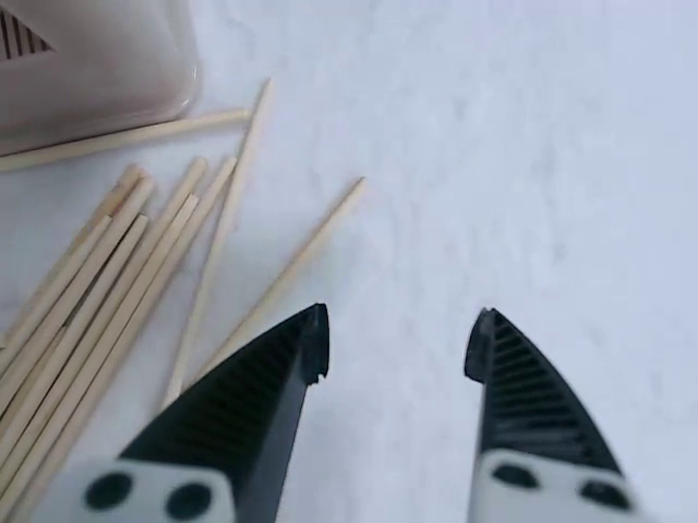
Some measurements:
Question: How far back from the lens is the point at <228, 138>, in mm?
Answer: about 213 millimeters

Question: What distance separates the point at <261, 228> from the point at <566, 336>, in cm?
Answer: about 13.6 centimeters

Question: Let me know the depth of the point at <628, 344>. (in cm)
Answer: about 20.7 centimeters

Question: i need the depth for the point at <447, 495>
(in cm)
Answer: about 19.5 centimeters

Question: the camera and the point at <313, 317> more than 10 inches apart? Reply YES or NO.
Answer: NO

